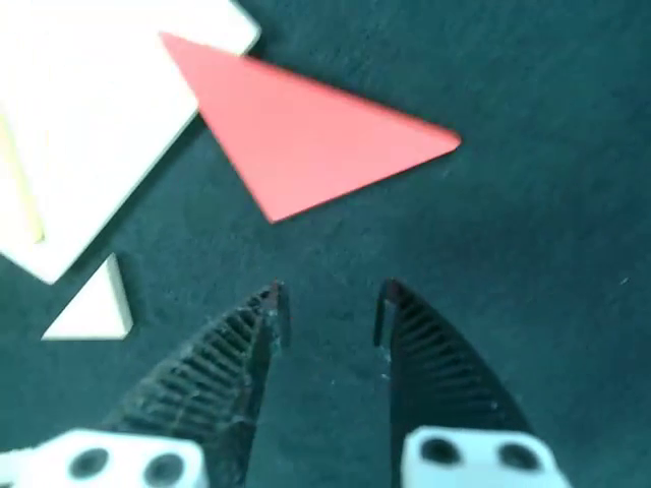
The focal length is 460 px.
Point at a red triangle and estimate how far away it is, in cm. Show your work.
Pixel: (306, 142)
Edge pixels: (264, 215), (314, 81)
Span in the image = sqrt((314 - 264)^2 + (215 - 81)^2) = 143 px
Actual span ≈ 5.0 cm
Distance = focal length * actual span / span in the image = 460 * 5.0 / 143 = 16.1 cm
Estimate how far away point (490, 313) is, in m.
0.187
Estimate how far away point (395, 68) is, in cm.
14.7
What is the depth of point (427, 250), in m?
0.175
